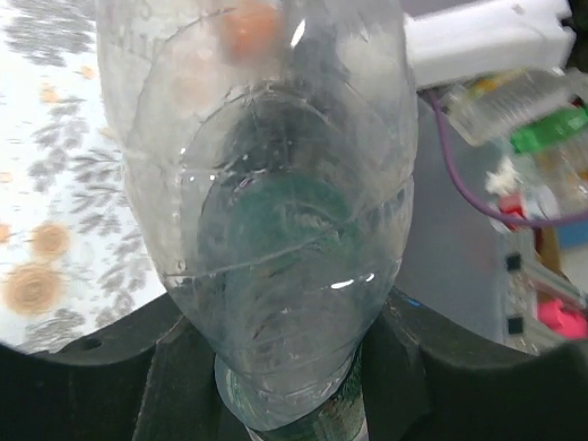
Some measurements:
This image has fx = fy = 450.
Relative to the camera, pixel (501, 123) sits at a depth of 73.8 centimeters.
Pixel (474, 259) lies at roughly 68.6 centimeters from the camera.
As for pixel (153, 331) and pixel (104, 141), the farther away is pixel (104, 141).
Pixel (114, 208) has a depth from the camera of 40.9 centimeters.
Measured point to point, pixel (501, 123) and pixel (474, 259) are 24.0 centimeters apart.
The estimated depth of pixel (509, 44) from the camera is 36.7 centimeters.
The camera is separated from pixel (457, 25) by 37.8 centimeters.
